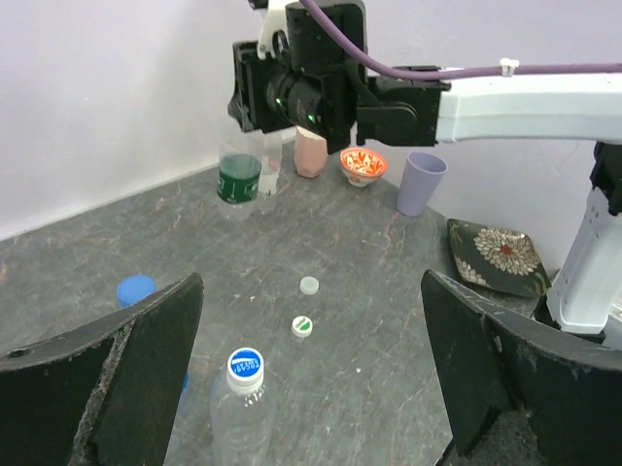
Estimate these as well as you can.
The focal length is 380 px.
Q: Which one, the bottle at column 243, row 397 or the blue cap at column 134, row 288, is not the leftmost of the two?
A: The bottle
Q: Which half of the photo could be discarded by mistake without losing the blue cap at column 134, row 288, right or left?
A: Right
Q: Scrolling through this picture from its upper end, which of the bottle at column 243, row 397 or the plain white cap at column 309, row 285 do you come across first?
A: The plain white cap
